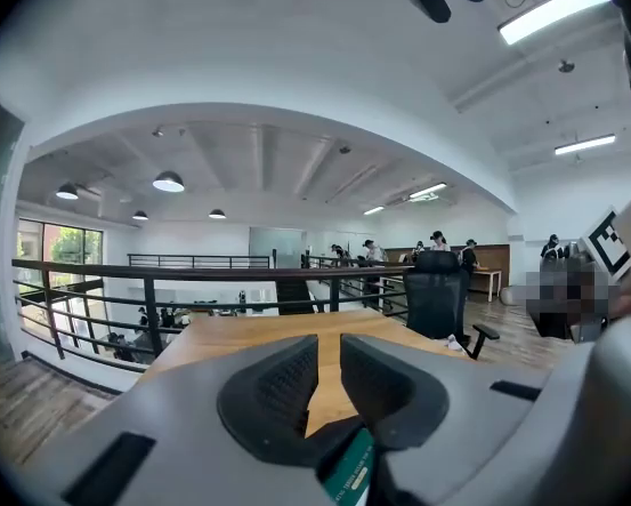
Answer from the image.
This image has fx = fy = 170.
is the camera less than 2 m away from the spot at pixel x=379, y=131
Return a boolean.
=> True
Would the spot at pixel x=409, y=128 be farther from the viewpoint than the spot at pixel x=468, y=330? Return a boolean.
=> False
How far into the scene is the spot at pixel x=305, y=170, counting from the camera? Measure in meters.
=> 4.96 m
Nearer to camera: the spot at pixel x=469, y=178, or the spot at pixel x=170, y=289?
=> The spot at pixel x=469, y=178
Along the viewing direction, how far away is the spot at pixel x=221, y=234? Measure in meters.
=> 5.79 m
